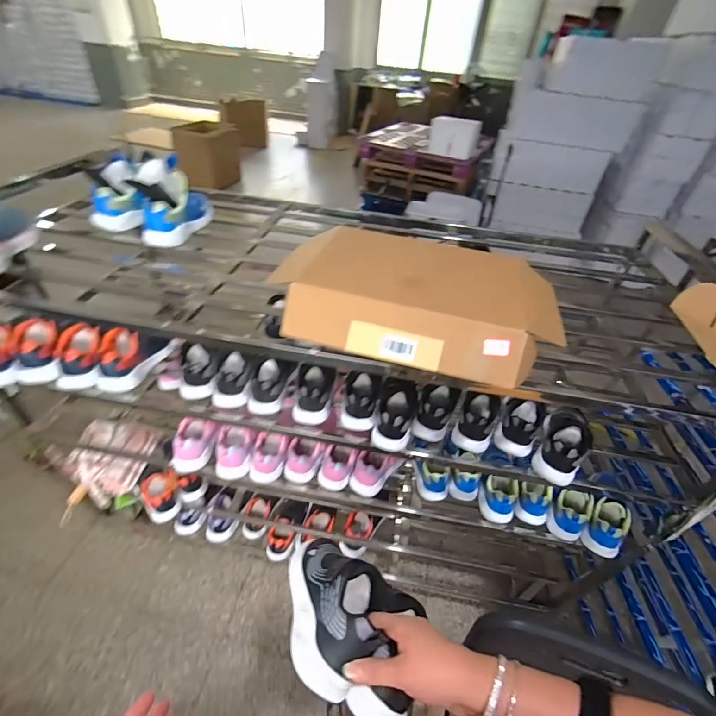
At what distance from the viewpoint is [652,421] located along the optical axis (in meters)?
0.89

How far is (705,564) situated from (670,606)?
0.555 ft

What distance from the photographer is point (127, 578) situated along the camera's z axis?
3.901 ft

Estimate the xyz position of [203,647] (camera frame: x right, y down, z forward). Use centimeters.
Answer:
(-45.4, 85.2, 108.4)

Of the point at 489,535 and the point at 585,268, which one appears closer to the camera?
the point at 585,268

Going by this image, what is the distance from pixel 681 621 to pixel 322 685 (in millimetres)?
1104

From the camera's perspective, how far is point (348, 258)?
0.69m

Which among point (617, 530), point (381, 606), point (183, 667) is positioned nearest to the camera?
point (381, 606)

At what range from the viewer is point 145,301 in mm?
1157

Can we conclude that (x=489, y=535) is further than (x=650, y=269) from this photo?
Yes

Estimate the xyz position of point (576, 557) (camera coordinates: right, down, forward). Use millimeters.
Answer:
(737, 673, 1242)

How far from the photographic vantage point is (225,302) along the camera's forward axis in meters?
0.75

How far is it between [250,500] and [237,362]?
629 mm

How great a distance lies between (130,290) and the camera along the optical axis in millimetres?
1094

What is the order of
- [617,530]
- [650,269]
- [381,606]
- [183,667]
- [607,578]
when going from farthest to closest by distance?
[607,578] > [183,667] > [650,269] > [617,530] > [381,606]

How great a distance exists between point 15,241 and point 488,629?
115.6 centimetres

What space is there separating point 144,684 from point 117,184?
1.29 metres

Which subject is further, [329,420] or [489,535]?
[489,535]

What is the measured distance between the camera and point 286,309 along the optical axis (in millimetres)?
578

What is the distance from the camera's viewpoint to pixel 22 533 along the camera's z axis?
121.8cm

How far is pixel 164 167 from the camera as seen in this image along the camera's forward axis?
763mm

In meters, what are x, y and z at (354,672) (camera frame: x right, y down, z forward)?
(-0.003, 0.290, 0.339)

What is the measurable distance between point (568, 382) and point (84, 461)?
1.47m
